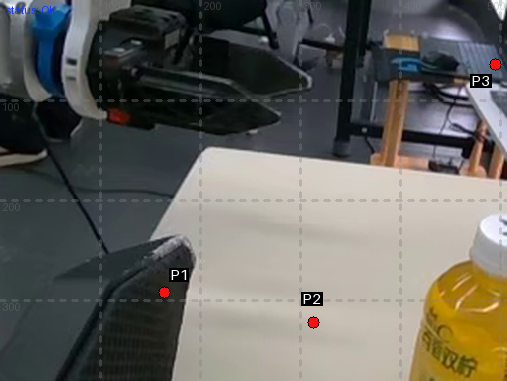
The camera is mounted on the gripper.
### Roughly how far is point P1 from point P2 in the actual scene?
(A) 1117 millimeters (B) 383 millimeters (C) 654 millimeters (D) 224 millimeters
B

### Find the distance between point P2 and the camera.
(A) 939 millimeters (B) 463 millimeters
B

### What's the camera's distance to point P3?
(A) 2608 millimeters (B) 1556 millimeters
B

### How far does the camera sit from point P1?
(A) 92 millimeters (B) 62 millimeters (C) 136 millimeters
A

